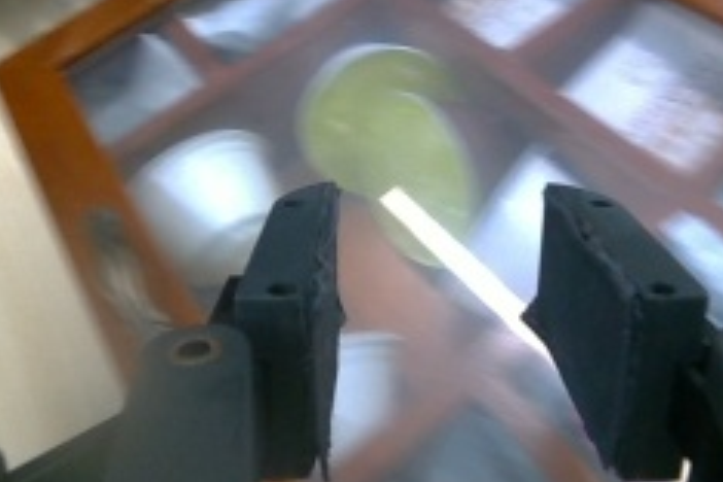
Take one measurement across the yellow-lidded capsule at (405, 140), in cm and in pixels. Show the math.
Physical size ≈ 4.6 cm
Opposite edges: (355, 194), (458, 83)
Size in pixels = √((458 - 355)² + (194 - 83)²) = 151 px
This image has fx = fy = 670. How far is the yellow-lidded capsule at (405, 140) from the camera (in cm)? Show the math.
Depth = focal length × physical size / size in pixels = 670 × 4.6 / 151 = 20.4 cm
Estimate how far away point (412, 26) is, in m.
0.222
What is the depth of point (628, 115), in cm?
18.2
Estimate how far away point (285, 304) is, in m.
0.074
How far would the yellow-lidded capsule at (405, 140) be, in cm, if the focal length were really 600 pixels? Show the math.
Depth = focal length × physical size / size in pixels = 600 × 4.6 / 151 = 18.3 cm
